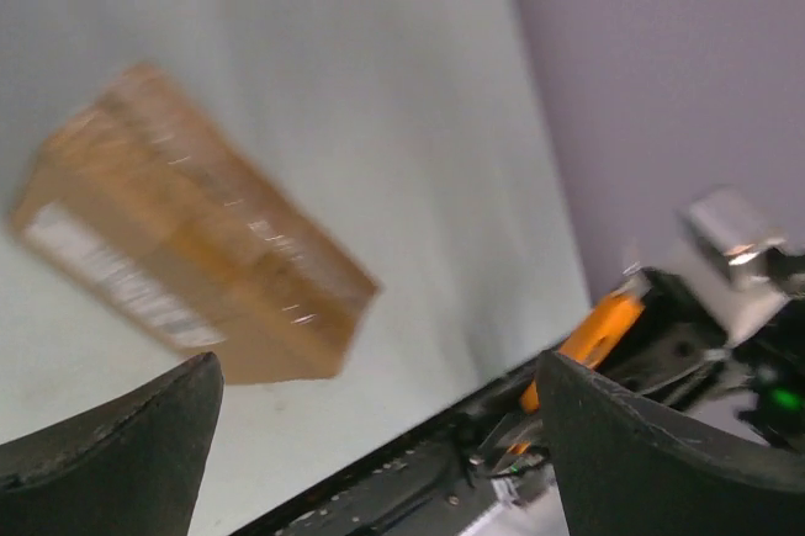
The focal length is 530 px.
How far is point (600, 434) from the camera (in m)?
0.103
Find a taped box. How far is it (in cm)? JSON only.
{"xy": [149, 210], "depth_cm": 26.5}
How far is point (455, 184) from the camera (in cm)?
66.1
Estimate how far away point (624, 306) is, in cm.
27.3
